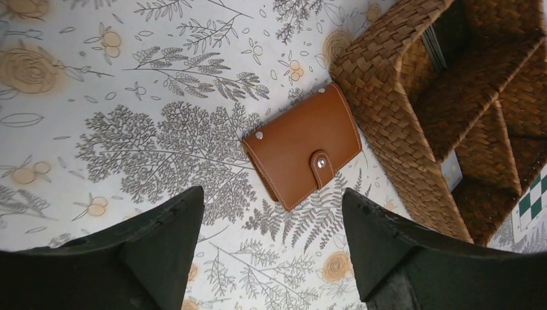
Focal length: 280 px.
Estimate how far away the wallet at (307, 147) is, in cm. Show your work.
Real span ≈ 8.0 cm
Edge pixels: (285, 112), (329, 181)
Span in pixels = √((329 - 285)² + (181 - 112)²) = 82 px
Distance = focal length · real span / span in pixels = 280 · 8.0 / 82 = 27.3 cm
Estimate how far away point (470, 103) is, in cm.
26.7
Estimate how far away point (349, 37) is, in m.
0.27
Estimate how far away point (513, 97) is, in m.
0.35
